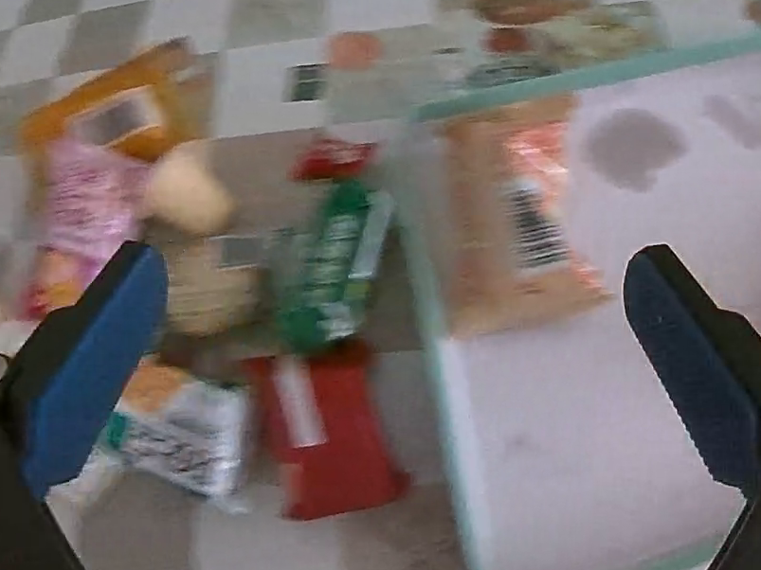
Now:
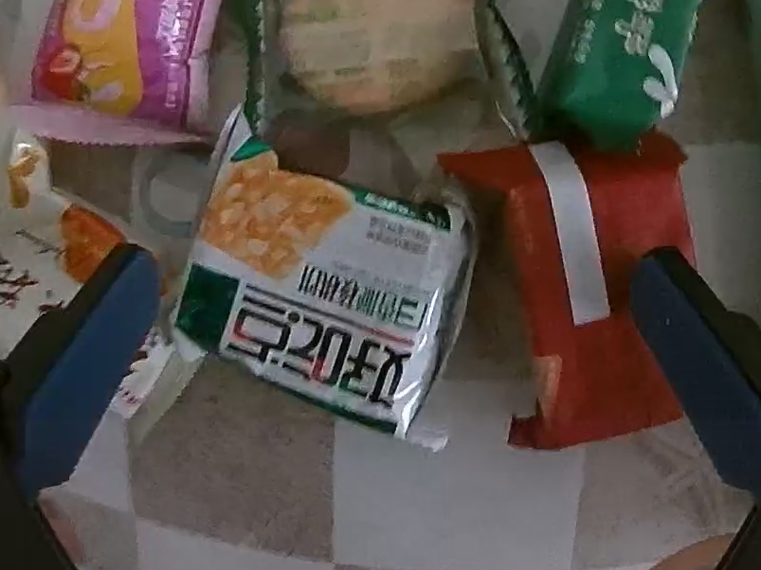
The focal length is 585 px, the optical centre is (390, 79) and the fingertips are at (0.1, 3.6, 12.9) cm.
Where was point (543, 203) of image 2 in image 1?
[283, 383]
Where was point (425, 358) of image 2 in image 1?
[227, 461]
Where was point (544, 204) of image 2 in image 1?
[283, 384]
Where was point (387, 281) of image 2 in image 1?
[205, 420]
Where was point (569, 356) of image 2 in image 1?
[300, 464]
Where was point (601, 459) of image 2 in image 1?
[349, 533]
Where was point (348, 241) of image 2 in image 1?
[186, 399]
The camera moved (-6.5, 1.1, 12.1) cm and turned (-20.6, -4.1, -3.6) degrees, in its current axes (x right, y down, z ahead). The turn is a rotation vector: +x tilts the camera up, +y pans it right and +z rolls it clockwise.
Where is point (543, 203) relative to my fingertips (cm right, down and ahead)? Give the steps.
In image 1: (283, 383)
Lens distortion: too large to triangulate
Depth by eye: about 11.7 cm
Right of the camera: about 3.2 cm
Down from the camera: about 2.6 cm
Offset = (right, down, depth) - fingertips = (3.2, 2.6, 11.7) - (0.1, 3.6, 12.9) = (3.1, -1.0, -1.2) cm
Between the fingers? maybe
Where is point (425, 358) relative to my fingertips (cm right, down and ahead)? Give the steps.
In image 1: (227, 461)
Lens distortion: too large to triangulate
Depth by eye: about 11.8 cm
Right of the camera: about 0.8 cm
Down from the camera: about 6.1 cm
Offset = (right, down, depth) - fingertips = (0.8, 6.1, 11.8) - (0.1, 3.6, 12.9) = (0.7, 2.5, -1.1) cm
Between the fingers? no
